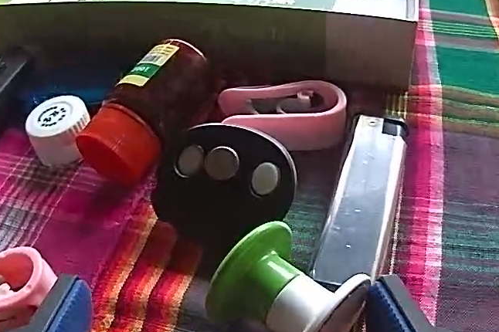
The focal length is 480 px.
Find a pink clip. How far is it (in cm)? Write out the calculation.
Pixel: (302, 129)
Edge pixels: (225, 115), (346, 115)
Size in the image = 346 − 225 = 121 px
Actual size ≈ 4.7 cm
Depth = focal length × actual size / size in the image = 480 × 4.7 / 121 = 18.6 cm
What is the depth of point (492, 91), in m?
0.190
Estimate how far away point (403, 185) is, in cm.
16.2
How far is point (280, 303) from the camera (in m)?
0.108
